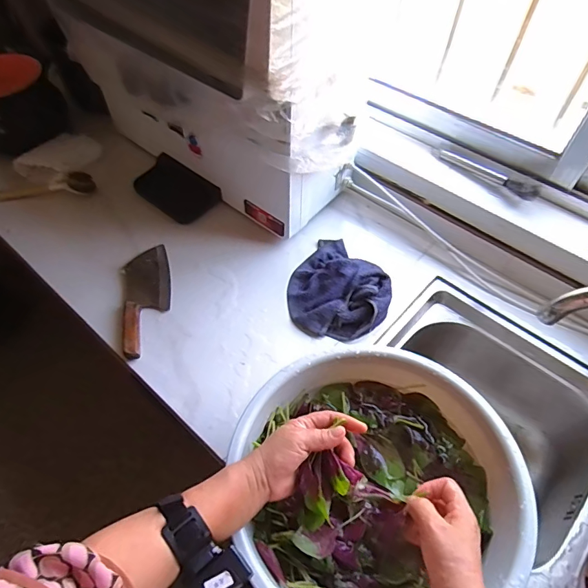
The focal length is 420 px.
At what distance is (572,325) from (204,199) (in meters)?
0.710

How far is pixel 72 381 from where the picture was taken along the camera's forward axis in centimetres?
140.2

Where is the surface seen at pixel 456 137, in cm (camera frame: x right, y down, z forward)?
(30.4, -29.2, 83.4)

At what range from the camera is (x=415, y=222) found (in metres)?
0.841

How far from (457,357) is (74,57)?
938mm

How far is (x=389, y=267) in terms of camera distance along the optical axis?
80.7 centimetres

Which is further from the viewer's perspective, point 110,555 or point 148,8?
point 148,8

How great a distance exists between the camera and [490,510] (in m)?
0.485

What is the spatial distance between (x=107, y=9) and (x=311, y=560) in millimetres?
802

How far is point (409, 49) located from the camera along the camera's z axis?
2.681ft

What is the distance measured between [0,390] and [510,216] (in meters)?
1.512

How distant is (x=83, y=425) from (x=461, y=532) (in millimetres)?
1337

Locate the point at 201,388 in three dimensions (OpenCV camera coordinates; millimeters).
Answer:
(-145, 147, 645)

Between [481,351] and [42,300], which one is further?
[42,300]

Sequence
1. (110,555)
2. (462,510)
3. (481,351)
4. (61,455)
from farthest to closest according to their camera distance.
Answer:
(61,455), (481,351), (462,510), (110,555)

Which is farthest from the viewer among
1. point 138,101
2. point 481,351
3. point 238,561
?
point 481,351

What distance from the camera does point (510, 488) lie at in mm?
465

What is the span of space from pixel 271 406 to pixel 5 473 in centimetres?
124.2

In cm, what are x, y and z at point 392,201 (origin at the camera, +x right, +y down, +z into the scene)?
(19.2, -17.9, 85.4)

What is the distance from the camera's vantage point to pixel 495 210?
774mm

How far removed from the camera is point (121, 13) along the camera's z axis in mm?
636

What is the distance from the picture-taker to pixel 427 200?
32.52 inches
